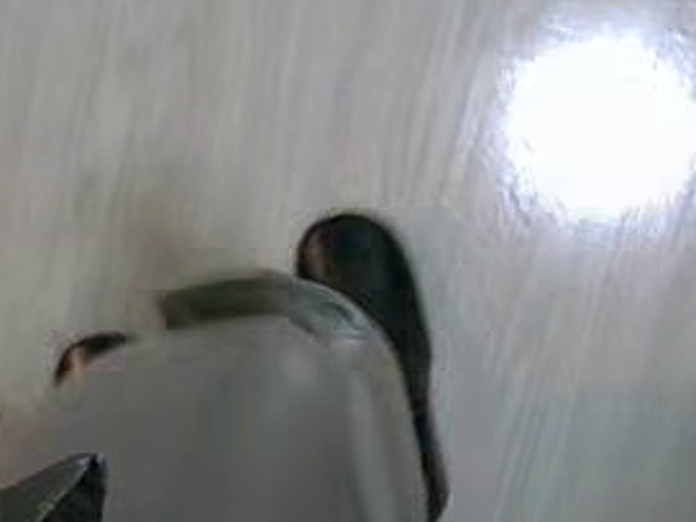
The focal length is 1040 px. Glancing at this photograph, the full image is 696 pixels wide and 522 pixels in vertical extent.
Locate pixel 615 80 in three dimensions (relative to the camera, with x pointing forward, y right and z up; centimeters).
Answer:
(60.2, 15.1, 10.2)

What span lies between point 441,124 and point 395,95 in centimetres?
3.1

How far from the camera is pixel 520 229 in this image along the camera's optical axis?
607 mm

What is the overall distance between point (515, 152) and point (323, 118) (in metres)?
0.112

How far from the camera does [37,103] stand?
2.046 ft

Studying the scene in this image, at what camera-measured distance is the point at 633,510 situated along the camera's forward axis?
0.623 m

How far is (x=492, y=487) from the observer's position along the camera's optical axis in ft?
2.046

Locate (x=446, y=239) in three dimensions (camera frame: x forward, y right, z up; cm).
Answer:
(61.1, 5.7, 1.2)

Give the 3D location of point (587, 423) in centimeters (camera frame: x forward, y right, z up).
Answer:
(61.8, 14.3, -9.8)

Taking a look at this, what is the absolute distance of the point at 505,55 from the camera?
60.0 cm

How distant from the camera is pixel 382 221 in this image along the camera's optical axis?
62.1 cm

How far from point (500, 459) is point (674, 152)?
0.205m

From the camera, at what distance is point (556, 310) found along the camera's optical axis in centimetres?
61.0

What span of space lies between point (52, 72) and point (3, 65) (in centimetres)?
2.9

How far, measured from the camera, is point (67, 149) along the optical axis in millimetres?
625

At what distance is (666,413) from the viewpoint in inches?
24.17

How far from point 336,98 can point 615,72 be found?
15.9 cm

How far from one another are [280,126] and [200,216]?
7.1 centimetres
